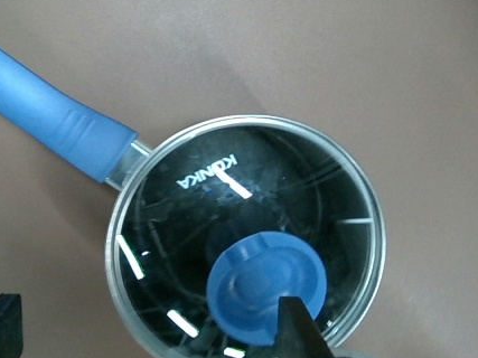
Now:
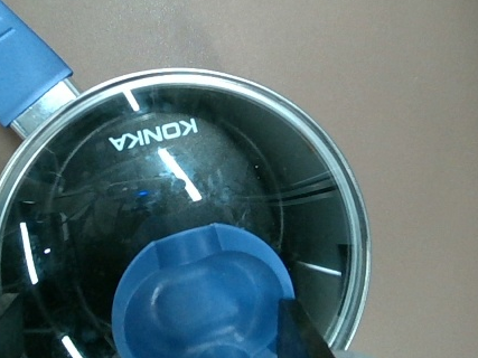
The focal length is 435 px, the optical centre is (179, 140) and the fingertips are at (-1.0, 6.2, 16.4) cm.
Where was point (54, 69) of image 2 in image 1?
[125, 136]
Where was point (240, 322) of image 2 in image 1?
[291, 289]
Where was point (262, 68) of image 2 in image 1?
[278, 75]
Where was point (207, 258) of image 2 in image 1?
[260, 253]
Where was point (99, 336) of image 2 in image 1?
[200, 312]
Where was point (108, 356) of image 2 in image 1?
[207, 320]
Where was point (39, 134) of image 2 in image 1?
[129, 188]
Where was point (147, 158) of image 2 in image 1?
[206, 189]
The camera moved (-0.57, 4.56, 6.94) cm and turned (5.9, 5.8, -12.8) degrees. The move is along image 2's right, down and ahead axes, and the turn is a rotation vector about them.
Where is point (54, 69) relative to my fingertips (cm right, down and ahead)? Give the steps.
In image 1: (125, 136)
Lens distortion: small
Corrected for the turn = (125, 136) rotated by (-5.9, -5.8, 12.8) degrees = (77, 164)
Disparity in y = 164 - 69 = 95 px
Pixels from centre = 164 - 140 = 24 px
Depth = (focal length * move down - pixels from centre * move ahead) / disparity = (435 * 4.56 - 24 * 6.94) / 95 = (1983.6 - 166.56) / 95 = 1817.04 / 95 = 19.1 cm
Right of the camera = (x - centre x) * depth / focal length = (54 - 179) * 19.1 / 435 = -5.5 cm
Down from the camera = (y - centre y) * depth / focal length = (69 - 140) * 19.1 / 435 = -3.1 cm
Offset = (right, down, depth) - fingertips = (-5.5, -3.1, 19.1) - (-1.0, 6.2, 16.4) = (-4.5, -9.3, 2.7) cm
Is that point where the fingertips would close? no
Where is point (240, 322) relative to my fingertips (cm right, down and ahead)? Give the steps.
In image 1: (291, 289)
Lens distortion: small
Corrected for the turn = (291, 289) rotated by (-5.9, -5.8, 12.8) degrees = (208, 355)
Disparity in y = 355 - 322 = 33 px
Pixels from centre = 355 - 140 = 215 px
Depth = (focal length * move down - pixels from centre * move ahead) / disparity = (435 * 4.56 - 215 * 6.94) / 33 = (1983.6 - 1492.1) / 33 = 491.5 / 33 = 14.9 cm
Right of the camera = (x - centre x) * depth / focal length = (240 - 179) * 14.9 / 435 = 2.1 cm
Down from the camera = (y - centre y) * depth / focal length = (322 - 140) * 14.9 / 435 = 6.2 cm
Offset = (right, down, depth) - fingertips = (2.1, 6.2, 14.9) - (-1.0, 6.2, 16.4) = (3.1, 0.0, -1.5) cm
Is that point where the fingertips would close? maybe
